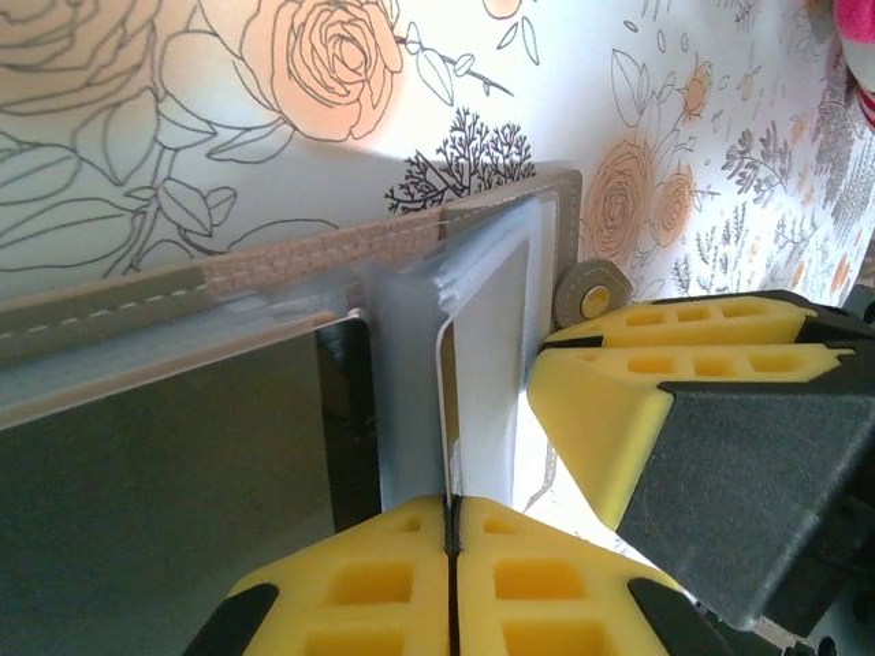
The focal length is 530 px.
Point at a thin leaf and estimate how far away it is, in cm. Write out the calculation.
Location: (432, 69)
Edge pixels: (419, 52), (453, 97)
Size in the image = sqrt((453 - 419)**2 + (97 - 52)**2) = 56 px
Real size ~ 1.1 cm
Depth = focal length * real size / size in the image = 530 * 1.1 / 56 = 10.4 cm
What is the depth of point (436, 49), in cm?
9.7
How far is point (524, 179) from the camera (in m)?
0.125
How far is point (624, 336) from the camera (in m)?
0.134
